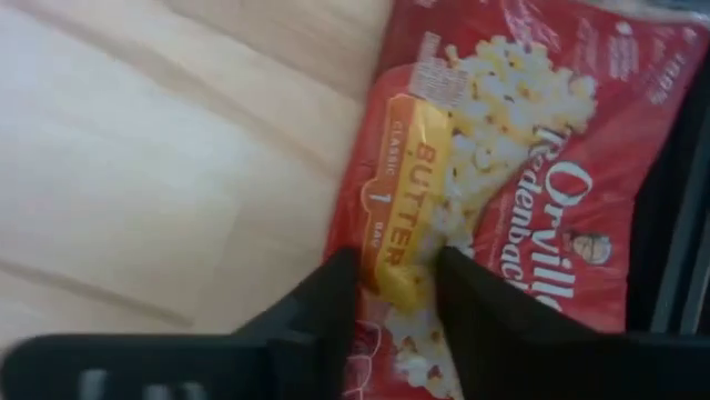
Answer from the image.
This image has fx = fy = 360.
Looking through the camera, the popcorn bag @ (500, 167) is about 11 centimetres away.
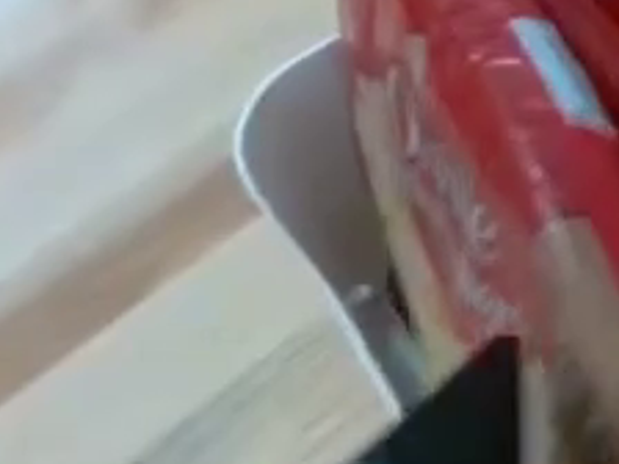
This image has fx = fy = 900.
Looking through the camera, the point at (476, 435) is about 8 centimetres away.
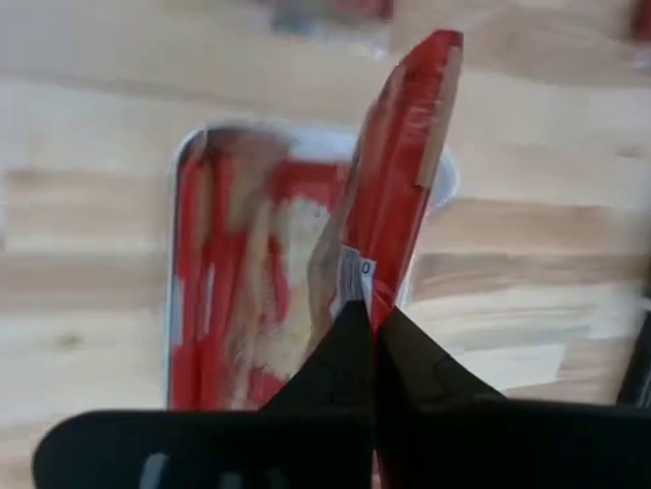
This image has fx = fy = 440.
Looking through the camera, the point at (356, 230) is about 10 centimetres away.
